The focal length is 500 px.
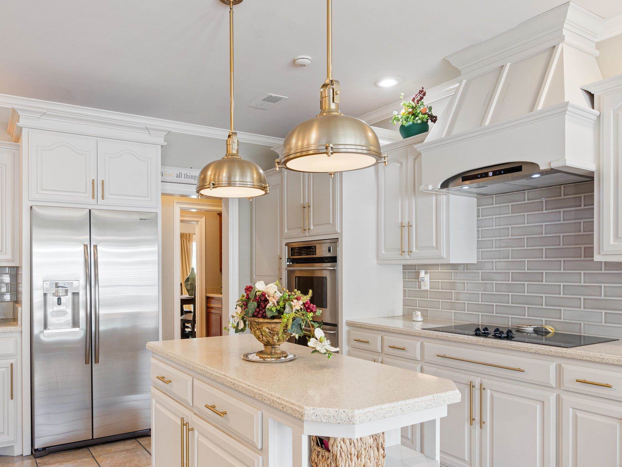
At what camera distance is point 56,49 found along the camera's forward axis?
2965 millimetres

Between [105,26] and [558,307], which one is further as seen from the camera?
[558,307]

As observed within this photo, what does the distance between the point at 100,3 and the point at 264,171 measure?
2.65 meters

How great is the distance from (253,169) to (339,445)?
4.21ft

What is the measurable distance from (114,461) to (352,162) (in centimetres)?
277

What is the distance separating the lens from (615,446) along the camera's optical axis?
238 cm

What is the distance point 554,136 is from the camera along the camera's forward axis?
8.88 ft

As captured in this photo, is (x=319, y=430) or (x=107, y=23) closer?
(x=319, y=430)

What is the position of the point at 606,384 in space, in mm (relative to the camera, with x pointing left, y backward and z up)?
(-1357, -2414, -703)

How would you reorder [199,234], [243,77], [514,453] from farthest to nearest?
[199,234]
[243,77]
[514,453]

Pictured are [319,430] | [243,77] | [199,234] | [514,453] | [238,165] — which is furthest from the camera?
[199,234]

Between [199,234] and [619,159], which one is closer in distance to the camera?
[619,159]

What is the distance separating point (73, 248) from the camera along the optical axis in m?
3.60

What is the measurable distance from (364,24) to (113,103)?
7.33 feet

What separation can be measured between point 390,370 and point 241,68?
2274mm

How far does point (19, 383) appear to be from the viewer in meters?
3.39

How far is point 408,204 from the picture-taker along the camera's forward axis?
151 inches

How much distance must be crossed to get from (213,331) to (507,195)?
16.2ft

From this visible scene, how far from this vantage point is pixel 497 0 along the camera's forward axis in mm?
2700

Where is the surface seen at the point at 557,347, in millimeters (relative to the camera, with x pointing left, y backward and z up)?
(-1228, -2609, -578)

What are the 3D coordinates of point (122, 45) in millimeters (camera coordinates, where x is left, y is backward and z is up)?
(1134, -2965, 1121)

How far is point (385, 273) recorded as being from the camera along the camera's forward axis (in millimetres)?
4186

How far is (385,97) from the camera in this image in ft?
13.5
